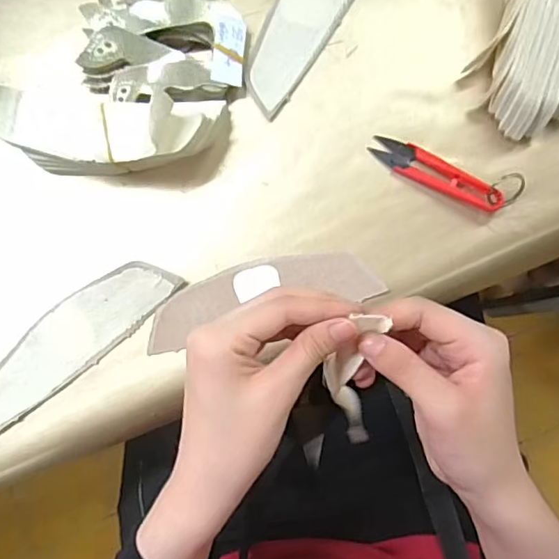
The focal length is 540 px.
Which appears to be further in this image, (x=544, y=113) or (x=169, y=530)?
(x=544, y=113)

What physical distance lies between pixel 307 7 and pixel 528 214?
0.231 metres

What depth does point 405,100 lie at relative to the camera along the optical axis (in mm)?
425

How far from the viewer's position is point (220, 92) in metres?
0.414

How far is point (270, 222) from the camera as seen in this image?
0.415 m

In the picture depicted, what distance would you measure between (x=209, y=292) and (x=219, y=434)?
0.163 m

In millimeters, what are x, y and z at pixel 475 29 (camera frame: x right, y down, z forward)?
(150, -192, 428)

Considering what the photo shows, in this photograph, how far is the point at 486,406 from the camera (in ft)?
0.901

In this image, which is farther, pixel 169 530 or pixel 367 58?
pixel 367 58

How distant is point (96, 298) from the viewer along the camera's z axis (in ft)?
1.331

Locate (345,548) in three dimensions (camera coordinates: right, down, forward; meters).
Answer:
(0.052, 0.214, 0.428)

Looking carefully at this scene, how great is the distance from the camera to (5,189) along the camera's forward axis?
0.420 m

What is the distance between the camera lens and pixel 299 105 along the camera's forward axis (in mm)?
423

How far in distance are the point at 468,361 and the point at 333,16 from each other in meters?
0.291

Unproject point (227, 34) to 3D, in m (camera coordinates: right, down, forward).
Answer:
(-0.039, -0.184, 0.411)

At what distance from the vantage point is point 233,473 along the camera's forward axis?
26.6 cm

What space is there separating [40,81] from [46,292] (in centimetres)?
16.3

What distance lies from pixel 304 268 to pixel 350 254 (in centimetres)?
3.6

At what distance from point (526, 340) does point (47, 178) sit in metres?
0.965

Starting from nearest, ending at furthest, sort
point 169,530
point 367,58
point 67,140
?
point 169,530
point 67,140
point 367,58

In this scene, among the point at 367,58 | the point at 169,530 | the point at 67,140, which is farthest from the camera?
the point at 367,58

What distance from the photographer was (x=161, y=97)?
0.356 meters

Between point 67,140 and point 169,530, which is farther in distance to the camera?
point 67,140
